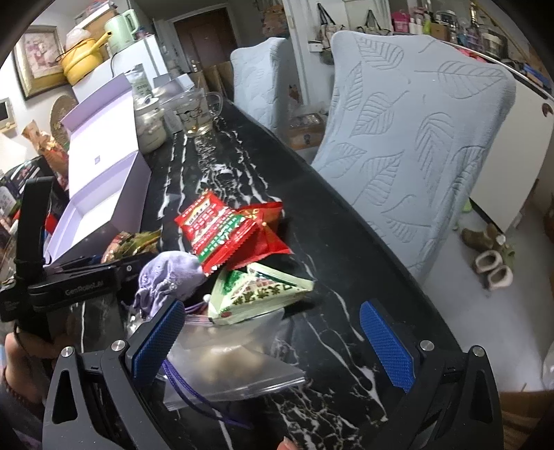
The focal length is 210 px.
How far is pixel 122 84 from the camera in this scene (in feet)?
1.060

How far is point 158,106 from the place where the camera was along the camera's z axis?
0.406m

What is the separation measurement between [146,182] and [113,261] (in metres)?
0.243

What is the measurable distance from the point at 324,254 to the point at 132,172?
1.048 feet

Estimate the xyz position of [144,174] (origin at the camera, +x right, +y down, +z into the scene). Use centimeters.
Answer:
(-24.3, -11.7, 34.0)

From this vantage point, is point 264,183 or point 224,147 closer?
point 264,183

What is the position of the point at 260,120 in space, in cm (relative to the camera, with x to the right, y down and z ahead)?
(-4.1, -38.8, 64.1)

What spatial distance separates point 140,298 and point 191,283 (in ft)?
0.138

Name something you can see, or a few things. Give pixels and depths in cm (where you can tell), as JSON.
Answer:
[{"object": "white jar", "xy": [149, 121], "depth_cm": 39.9}, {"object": "clear zip bag", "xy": [229, 363]}, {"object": "green-and-white packet", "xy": [256, 291], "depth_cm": 14.3}]

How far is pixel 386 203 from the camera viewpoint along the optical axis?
38.5cm

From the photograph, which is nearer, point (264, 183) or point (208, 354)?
point (208, 354)

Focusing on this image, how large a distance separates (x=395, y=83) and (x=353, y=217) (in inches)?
13.53

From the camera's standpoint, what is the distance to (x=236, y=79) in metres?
0.735

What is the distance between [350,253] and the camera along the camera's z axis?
7.05 inches

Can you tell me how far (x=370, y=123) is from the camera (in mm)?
379

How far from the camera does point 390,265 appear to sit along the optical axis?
16.3cm

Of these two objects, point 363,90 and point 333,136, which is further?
point 333,136

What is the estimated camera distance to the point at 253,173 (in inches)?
11.24
